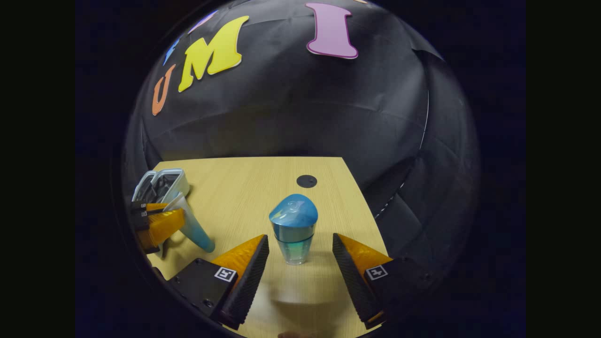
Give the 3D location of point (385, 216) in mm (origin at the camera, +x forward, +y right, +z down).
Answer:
(792, 511, 224)

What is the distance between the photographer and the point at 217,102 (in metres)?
0.464

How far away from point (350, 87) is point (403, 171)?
524mm

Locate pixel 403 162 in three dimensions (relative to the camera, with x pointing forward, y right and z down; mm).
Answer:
(628, 508, -114)

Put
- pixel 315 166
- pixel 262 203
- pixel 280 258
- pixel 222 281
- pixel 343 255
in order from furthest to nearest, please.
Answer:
pixel 315 166 > pixel 262 203 > pixel 280 258 > pixel 343 255 > pixel 222 281

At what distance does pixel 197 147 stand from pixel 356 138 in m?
0.696

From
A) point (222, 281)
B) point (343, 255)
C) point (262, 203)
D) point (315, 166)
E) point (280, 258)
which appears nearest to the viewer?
point (222, 281)

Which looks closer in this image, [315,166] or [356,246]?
[356,246]

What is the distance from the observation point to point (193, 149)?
584 mm

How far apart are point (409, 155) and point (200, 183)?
0.893 meters

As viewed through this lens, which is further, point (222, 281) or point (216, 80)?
point (216, 80)

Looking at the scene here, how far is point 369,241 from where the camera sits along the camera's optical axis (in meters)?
0.286

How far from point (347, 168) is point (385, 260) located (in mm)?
461

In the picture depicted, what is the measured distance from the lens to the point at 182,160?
1.997 ft

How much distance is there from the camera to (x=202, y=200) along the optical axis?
38.7cm

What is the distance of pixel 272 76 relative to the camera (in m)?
0.406

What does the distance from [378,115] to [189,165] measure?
834 mm

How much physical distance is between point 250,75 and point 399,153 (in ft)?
2.366

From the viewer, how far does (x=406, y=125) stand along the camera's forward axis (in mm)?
507

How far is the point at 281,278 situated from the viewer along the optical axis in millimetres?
225

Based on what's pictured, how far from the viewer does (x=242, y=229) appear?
31.3 centimetres

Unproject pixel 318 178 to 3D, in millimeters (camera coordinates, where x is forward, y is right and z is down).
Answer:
(473, 60, -16)

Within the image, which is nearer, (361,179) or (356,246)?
(356,246)
